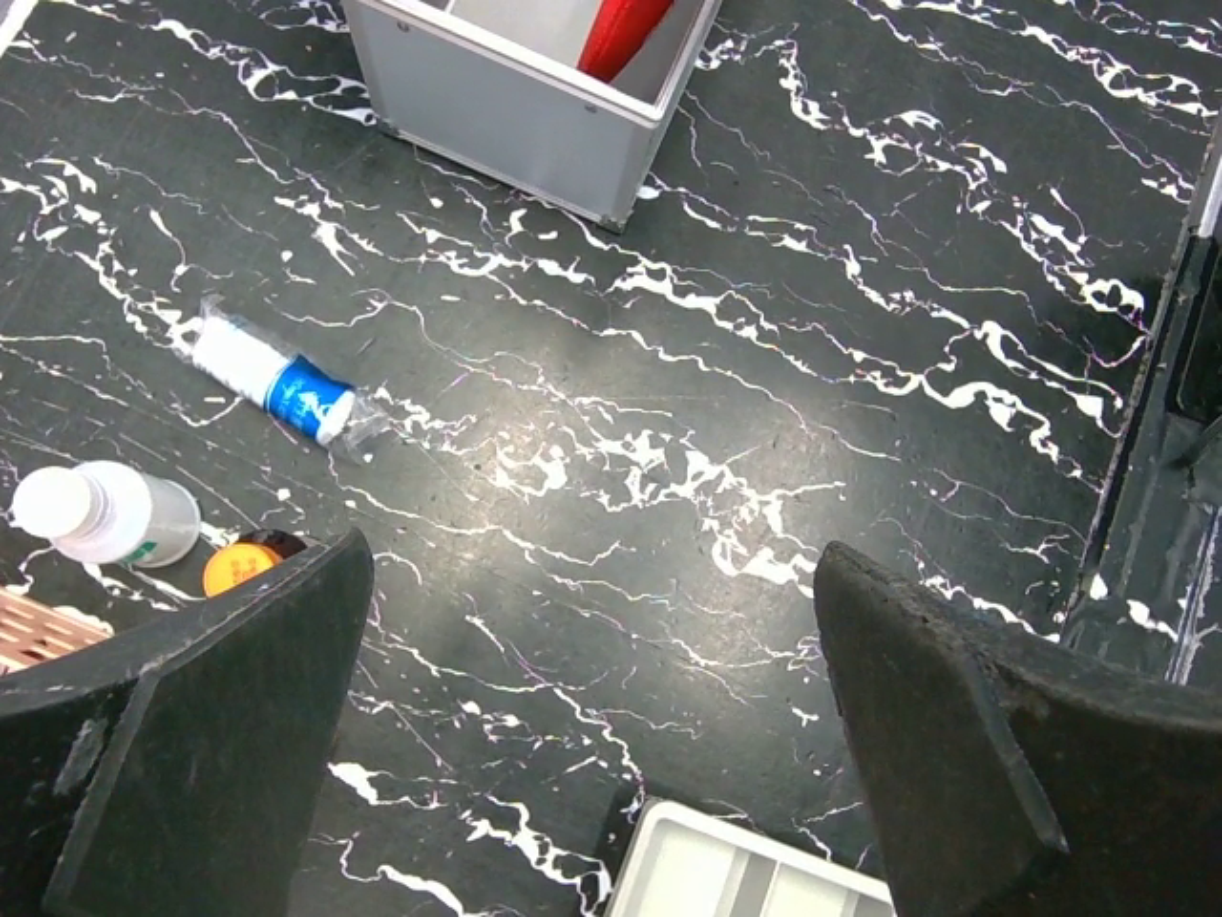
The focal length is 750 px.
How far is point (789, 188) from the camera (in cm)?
46.7
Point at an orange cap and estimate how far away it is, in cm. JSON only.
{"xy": [239, 562], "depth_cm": 30.5}
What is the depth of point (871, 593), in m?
0.118
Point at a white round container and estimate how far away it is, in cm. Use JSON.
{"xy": [104, 514], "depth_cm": 31.4}
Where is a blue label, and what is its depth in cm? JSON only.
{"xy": [302, 392], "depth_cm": 38.5}
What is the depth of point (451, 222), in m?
0.438
